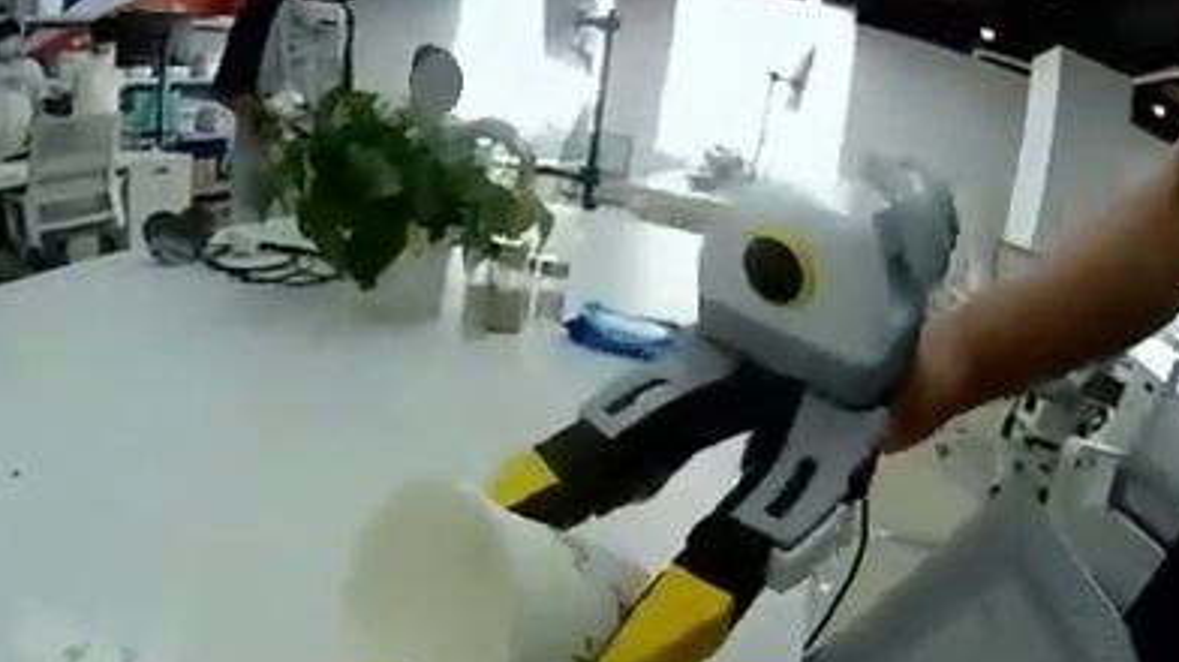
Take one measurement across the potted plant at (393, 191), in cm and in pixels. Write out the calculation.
True size ≈ 28.9 cm
Opposite edges: (317, 247), (491, 122)
Size in pixels = √((491 − 317)² + (247 − 122)²) = 214 px
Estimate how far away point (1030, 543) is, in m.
0.253
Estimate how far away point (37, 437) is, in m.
0.472
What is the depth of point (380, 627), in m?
0.164
